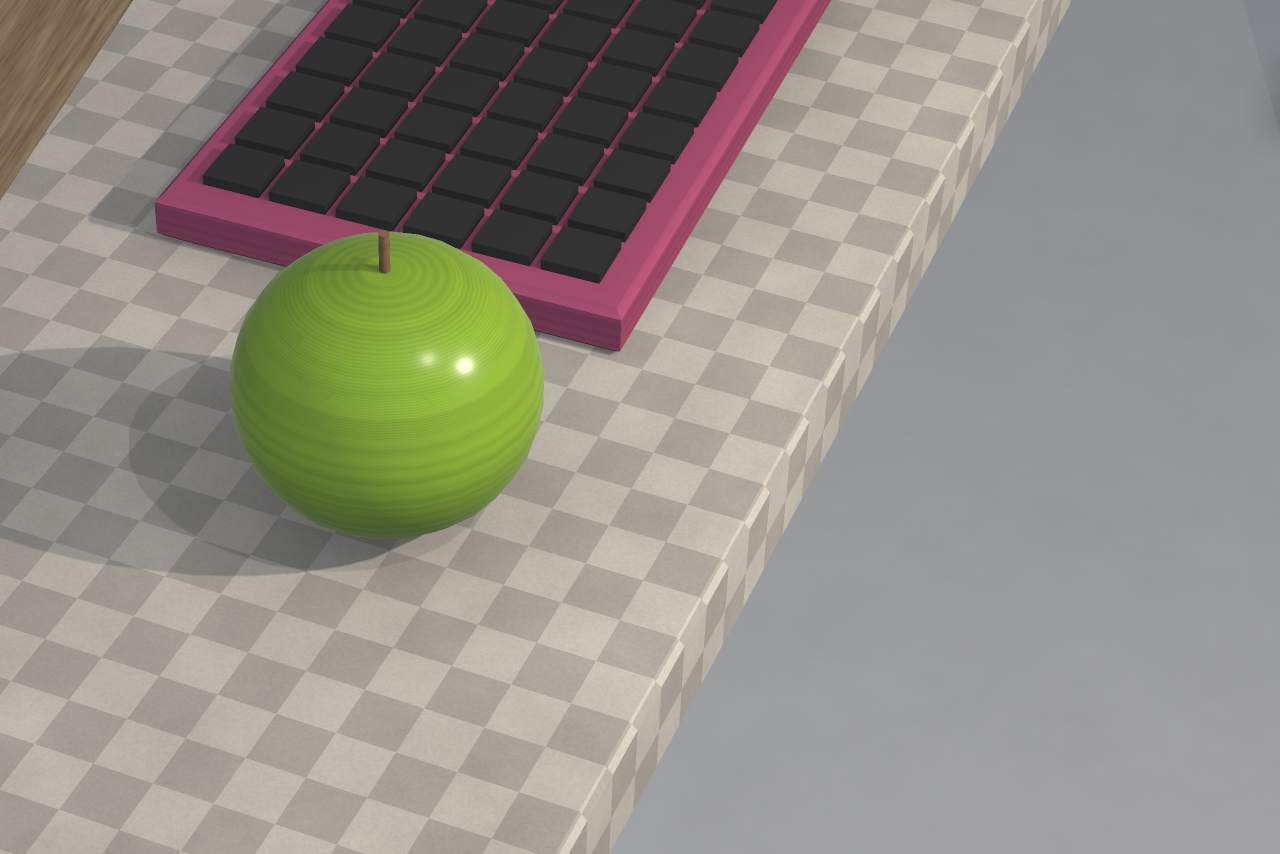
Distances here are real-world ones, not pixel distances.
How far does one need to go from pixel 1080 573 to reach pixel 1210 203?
1.344ft

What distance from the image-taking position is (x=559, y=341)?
0.741m

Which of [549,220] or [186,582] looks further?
[549,220]

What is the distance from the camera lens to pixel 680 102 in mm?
796

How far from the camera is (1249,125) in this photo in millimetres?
2118

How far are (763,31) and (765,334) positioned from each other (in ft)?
0.403

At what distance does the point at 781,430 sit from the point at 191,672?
161 millimetres

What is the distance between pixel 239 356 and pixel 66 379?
8.3cm

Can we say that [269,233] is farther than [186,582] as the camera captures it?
Yes

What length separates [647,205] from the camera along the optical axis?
0.764m

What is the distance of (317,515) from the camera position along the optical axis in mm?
658

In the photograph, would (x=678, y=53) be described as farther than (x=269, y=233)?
Yes

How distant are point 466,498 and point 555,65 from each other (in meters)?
0.192

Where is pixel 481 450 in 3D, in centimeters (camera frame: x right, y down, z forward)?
(-3.5, 0.5, 64.9)

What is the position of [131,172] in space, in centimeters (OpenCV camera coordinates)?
(-13.8, -6.9, 79.0)

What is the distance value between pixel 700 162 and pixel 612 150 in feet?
0.079

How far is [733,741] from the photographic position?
162.5cm

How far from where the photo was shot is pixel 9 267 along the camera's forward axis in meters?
0.756

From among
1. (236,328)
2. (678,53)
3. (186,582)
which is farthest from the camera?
(678,53)

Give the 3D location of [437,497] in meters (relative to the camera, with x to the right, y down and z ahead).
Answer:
(-0.045, 0.016, 0.650)

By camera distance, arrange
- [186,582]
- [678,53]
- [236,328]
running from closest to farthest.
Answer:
[186,582], [236,328], [678,53]

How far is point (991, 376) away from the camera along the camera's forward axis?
1883mm

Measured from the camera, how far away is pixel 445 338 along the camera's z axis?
25.28 inches
